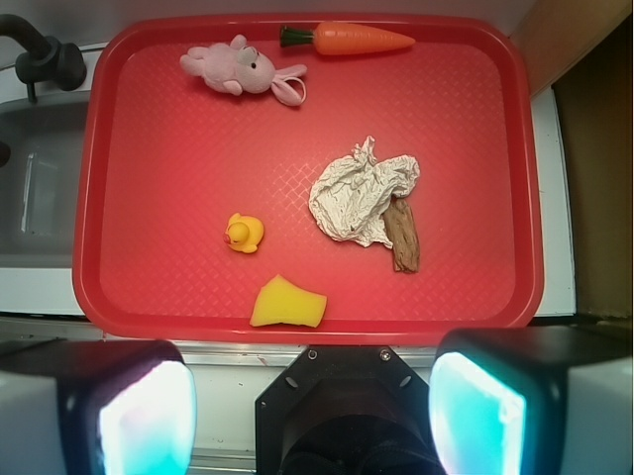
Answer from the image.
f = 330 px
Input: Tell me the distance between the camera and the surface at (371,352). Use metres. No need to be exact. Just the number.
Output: 0.29
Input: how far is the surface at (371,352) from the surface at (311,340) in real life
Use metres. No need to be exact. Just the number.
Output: 0.06
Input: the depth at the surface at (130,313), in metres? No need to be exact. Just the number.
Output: 0.31
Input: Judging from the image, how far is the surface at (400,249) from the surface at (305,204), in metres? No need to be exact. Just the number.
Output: 0.10
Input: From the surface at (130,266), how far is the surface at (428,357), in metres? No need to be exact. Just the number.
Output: 0.30
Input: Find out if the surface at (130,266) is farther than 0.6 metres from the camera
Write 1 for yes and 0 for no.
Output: 0
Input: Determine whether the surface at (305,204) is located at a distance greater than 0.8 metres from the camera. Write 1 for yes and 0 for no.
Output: 0
